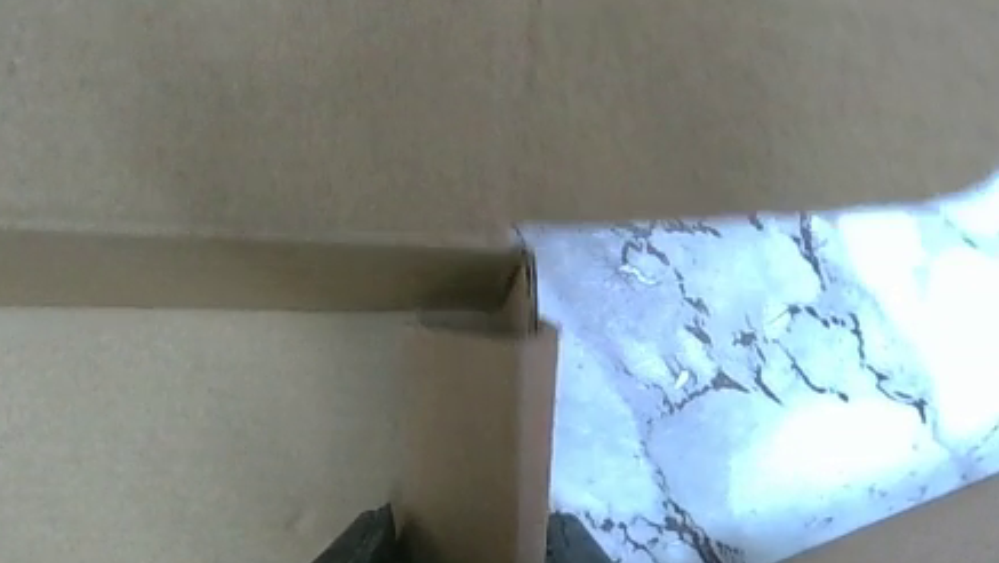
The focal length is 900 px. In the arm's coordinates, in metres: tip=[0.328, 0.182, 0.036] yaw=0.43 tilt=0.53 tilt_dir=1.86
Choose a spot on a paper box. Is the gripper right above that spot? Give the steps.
Paper box: pixel (229, 115)
Going straight down, the gripper lands at: (463, 526)
Gap right in the image: about -0.032 m
Gap up in the image: about 0.064 m
Image right, in the arm's axes = (cos(yaw), sin(yaw)) = (cos(0.43), sin(0.43)) = (0.909, 0.417)
Image up, in the arm's axes = (-sin(yaw), cos(yaw)) = (-0.417, 0.909)
Move = gap right * image right + gap up * image up = -0.032 * (0.909, 0.417) + 0.064 * (-0.417, 0.909) = (-0.056, 0.045) m
Target = tip + move = (0.328, 0.182) + (-0.056, 0.045) = (0.272, 0.227) m
Distance to move = sqrt((-0.056)^2 + 0.045^2) = 0.072 m
Lined up (within 0.02 m)? 0.072 >= 0.02, so no
